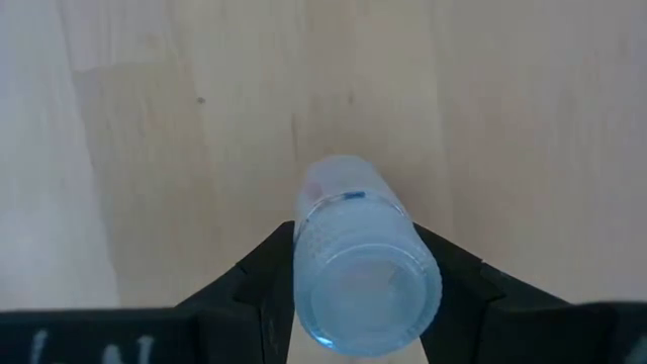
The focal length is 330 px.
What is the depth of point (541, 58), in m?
0.13
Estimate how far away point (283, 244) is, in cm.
8.5
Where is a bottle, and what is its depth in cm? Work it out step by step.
Position in the image: (367, 273)
Edge pixels: (294, 256), (432, 256)
Size in the image = 432 - 294 = 138 px
Real size ≈ 3.1 cm
Depth = focal length · real size / size in the image = 330 · 3.1 / 138 = 7.4 cm
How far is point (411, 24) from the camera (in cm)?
12.8
